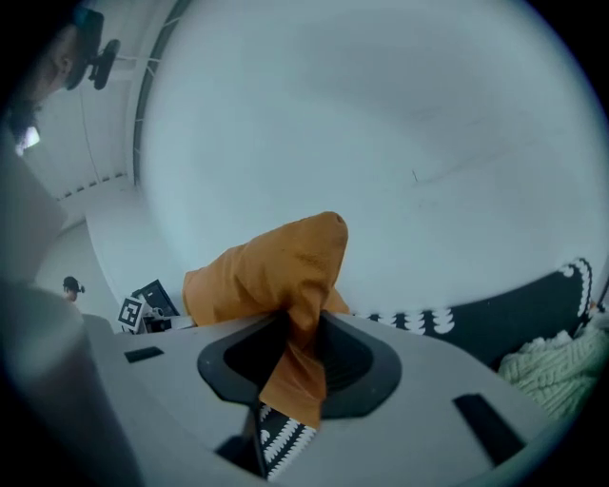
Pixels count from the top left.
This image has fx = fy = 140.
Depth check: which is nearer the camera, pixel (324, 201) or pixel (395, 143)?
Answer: Pixel (395, 143)
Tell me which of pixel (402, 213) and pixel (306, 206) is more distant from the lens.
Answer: Pixel (306, 206)
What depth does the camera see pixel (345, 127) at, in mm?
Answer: 221 mm
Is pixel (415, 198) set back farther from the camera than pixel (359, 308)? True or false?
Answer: False
